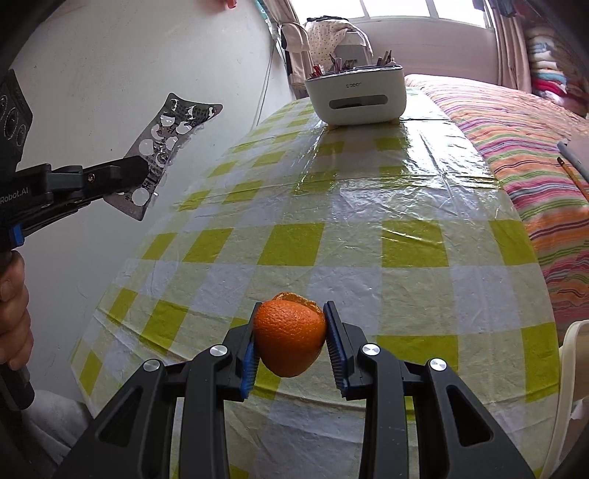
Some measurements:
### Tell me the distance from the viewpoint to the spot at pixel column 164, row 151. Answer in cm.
From where the picture was taken, the spot at pixel column 164, row 151 is about 12 cm away.

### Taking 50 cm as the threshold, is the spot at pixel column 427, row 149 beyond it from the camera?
no

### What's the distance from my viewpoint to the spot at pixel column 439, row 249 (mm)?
The depth of the spot at pixel column 439, row 249 is 161 mm.

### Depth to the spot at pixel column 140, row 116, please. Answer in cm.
From where the picture was taken, the spot at pixel column 140, row 116 is about 46 cm away.

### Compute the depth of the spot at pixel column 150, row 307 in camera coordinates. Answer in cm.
The range from the camera to the spot at pixel column 150, row 307 is 22 cm.

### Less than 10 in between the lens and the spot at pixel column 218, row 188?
no

